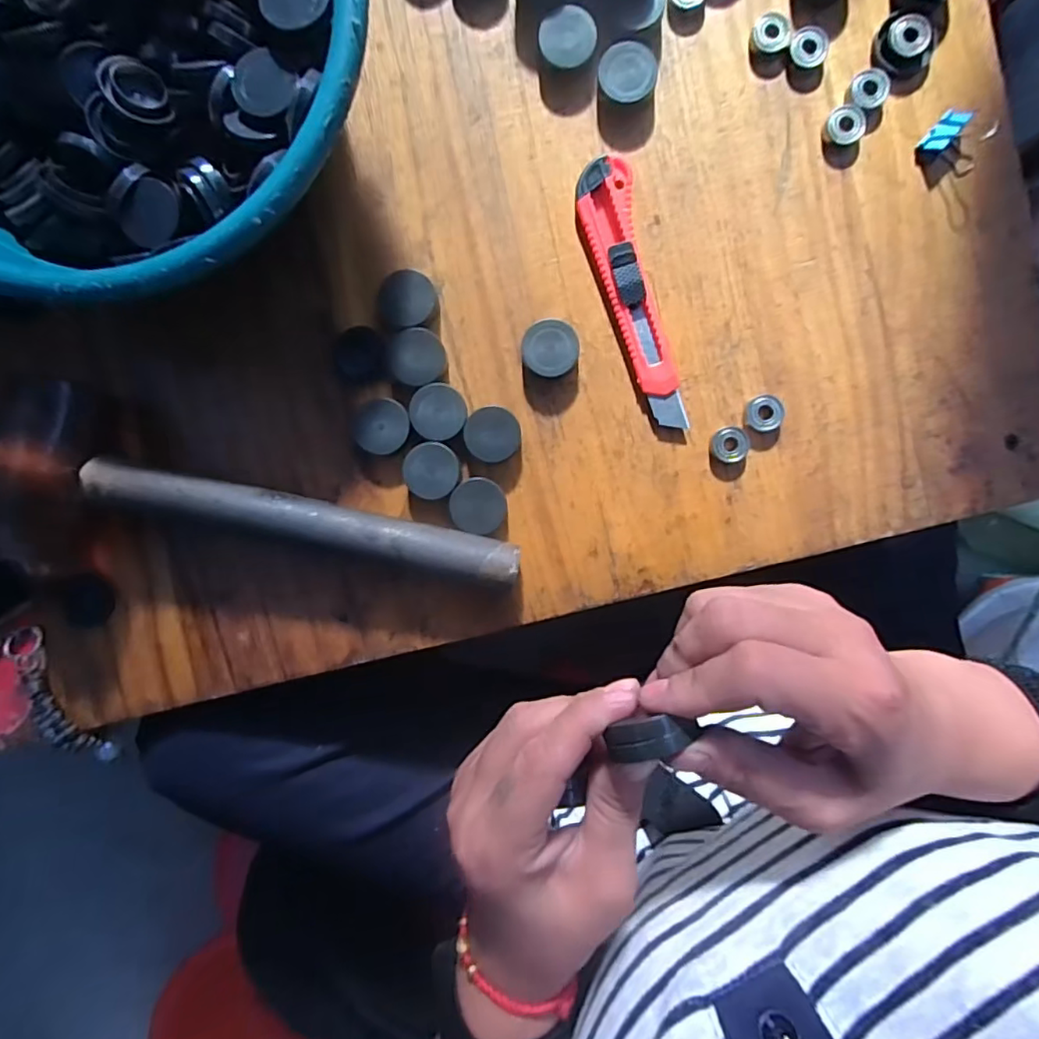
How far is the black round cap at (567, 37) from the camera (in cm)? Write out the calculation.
Edges: (567, 4), (567, 71)
Actual span across the view ≈ 3.8 cm
Span in pixels = 71 - 4 = 67 px
Focal length ≈ 580 px
Depth = focal length × actual span / span in pixels = 580 × 3.8 / 67 = 32.9 cm
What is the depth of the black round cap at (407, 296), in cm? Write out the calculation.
Edges: (376, 300), (438, 300)
Actual span across the view ≈ 3.6 cm
Span in pixels = 438 - 376 = 62 px
Depth = focal length × actual span / span in pixels = 580 × 3.6 / 62 = 33.7 cm
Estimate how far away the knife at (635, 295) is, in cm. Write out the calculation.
Edges: (594, 159), (657, 426)
Actual span across the view ≈ 16.0 cm
Span in pixels = √((657 - 594)² + (426 - 159)²) = 274 px
Depth = focal length × actual span / span in pixels = 580 × 16.0 / 274 = 33.9 cm
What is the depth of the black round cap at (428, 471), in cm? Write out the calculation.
Edges: (431, 442), (431, 501)
Actual span across the view ≈ 3.6 cm
Span in pixels = 501 - 442 = 59 px
Depth = focal length × actual span / span in pixels = 580 × 3.6 / 59 = 35.4 cm
